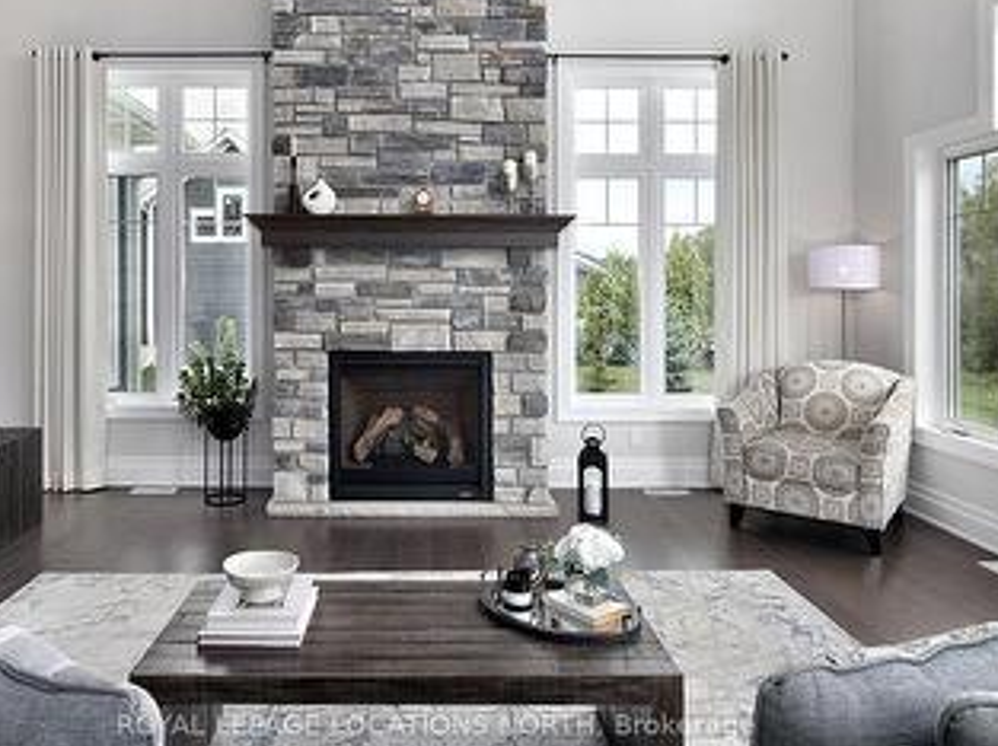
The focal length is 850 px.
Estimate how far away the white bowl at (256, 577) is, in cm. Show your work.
Edges: (223, 572), (298, 572)
Physical span ~ 19.0 cm
Apparent span = 298 - 223 = 75 px
Distance from the camera = focal length * physical span / apparent span = 850 * 19.0 / 75 = 215.3 cm
